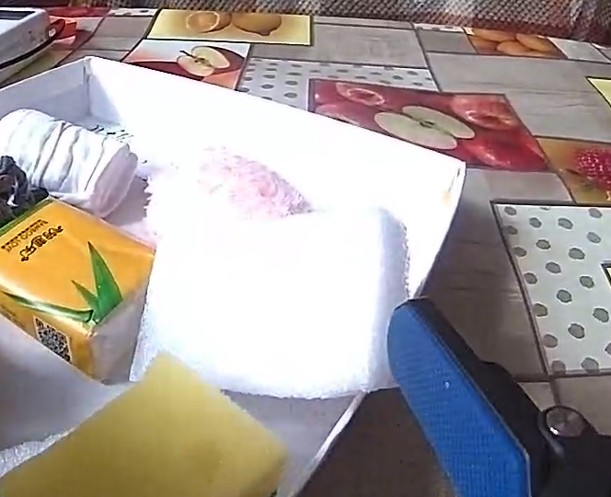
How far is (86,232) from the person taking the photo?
0.207 m

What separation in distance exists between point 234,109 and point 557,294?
0.629 ft

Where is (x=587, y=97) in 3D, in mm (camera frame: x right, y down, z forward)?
(254, -114, 442)

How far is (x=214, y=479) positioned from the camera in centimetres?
11.9

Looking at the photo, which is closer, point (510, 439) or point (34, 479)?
point (510, 439)

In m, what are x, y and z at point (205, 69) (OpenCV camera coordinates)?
(-0.077, -0.142, 0.431)

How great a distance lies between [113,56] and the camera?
454 millimetres

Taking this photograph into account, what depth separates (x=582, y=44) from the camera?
54.3 centimetres

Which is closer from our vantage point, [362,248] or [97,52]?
[362,248]

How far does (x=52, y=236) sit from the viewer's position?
0.669 feet

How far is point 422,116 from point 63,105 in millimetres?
245

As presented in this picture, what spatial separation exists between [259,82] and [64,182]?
0.210m

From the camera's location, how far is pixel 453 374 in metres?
0.099

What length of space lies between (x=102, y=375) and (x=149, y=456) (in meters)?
0.074

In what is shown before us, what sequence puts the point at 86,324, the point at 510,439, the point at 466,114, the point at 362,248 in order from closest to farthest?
the point at 510,439 → the point at 362,248 → the point at 86,324 → the point at 466,114

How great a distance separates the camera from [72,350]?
0.180m

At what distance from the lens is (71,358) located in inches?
7.25

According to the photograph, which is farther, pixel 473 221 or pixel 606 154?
pixel 606 154

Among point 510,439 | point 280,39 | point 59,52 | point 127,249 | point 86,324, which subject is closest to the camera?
point 510,439

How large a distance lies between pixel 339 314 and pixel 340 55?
0.378 meters

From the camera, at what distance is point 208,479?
0.118 meters

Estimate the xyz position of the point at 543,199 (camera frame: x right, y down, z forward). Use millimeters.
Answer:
(144, -22, 318)
